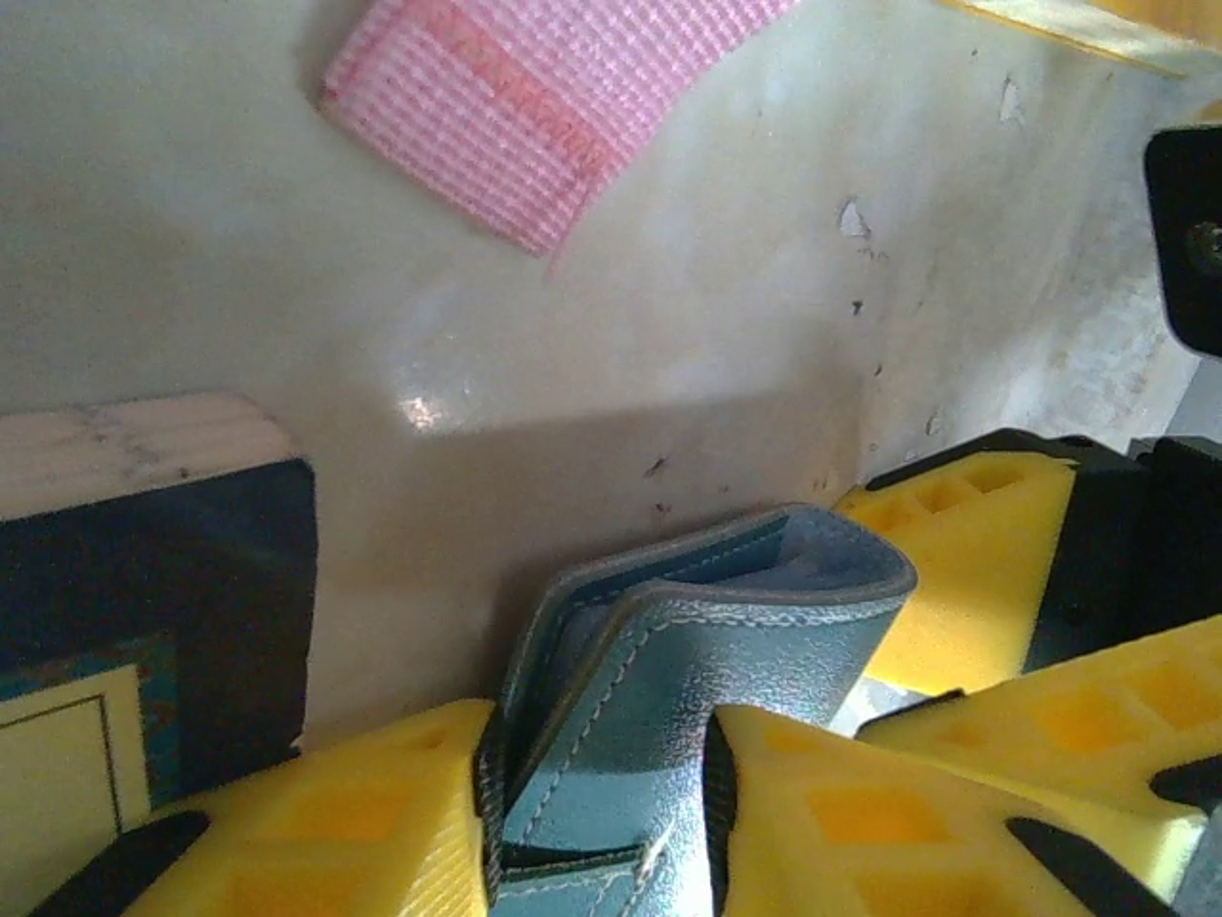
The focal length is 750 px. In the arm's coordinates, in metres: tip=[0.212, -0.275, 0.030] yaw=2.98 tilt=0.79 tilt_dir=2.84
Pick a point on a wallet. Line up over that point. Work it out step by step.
Wallet: pixel (707, 640)
Going straight down, the gripper lands at: (600, 735)
Error right in the picture ≈ 0.015 m
Error up in the picture ≈ 0.009 m
Picture right, in the arm's axes = (cos(yaw), sin(yaw)) = (cos(2.98), sin(2.98)) = (-0.987, 0.161)
Picture up, in the arm's axes = (-sin(yaw), cos(yaw)) = (-0.161, -0.987)
Move = error right * picture right + error up * picture up = 0.015 * (-0.987, 0.161) + 0.009 * (-0.161, -0.987) = (-0.016, -0.006) m
New position = tip + move = (0.212, -0.275) + (-0.016, -0.006) = (0.196, -0.281) m
Length of the move = sqrt((-0.016)^2 + (-0.006)^2) = 0.017 m
Lined up already (within 0.02 m)? 0.017 < 0.02, so yes
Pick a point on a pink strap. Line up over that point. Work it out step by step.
Pink strap: pixel (516, 96)
Going straight down, the gripper lands at: (600, 735)
Error right in the picture ≈ 0.004 m
Error up in the picture ≈ 0.072 m
Picture right, in the arm's axes = (cos(yaw), sin(yaw)) = (cos(2.98), sin(2.98)) = (-0.987, 0.161)
Picture up, in the arm's axes = (-sin(yaw), cos(yaw)) = (-0.161, -0.987)
Move = error right * picture right + error up * picture up = 0.004 * (-0.987, 0.161) + 0.072 * (-0.161, -0.987) = (-0.016, -0.070) m
New position = tip + move = (0.212, -0.275) + (-0.016, -0.070) = (0.196, -0.345) m
Length of the move = sqrt((-0.016)^2 + (-0.070)^2) = 0.072 m
Lined up already (within 0.02 m)? 0.072 >= 0.02, so no
